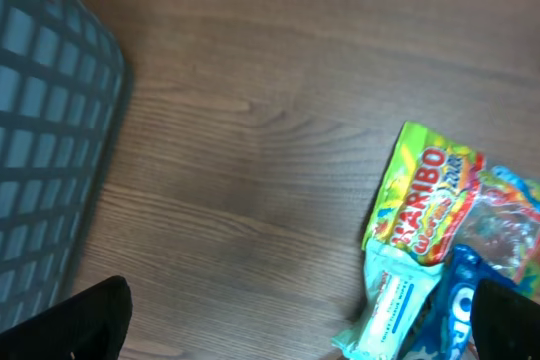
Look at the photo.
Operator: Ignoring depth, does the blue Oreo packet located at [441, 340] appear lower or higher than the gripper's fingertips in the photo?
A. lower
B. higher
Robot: A
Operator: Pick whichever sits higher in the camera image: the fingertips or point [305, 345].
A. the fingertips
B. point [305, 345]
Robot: A
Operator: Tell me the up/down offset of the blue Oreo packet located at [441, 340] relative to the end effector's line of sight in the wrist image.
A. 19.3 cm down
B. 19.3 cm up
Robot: A
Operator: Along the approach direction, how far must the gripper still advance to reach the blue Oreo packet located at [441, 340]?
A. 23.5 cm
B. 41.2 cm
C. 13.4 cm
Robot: C
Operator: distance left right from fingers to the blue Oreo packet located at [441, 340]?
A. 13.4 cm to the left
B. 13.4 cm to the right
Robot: B
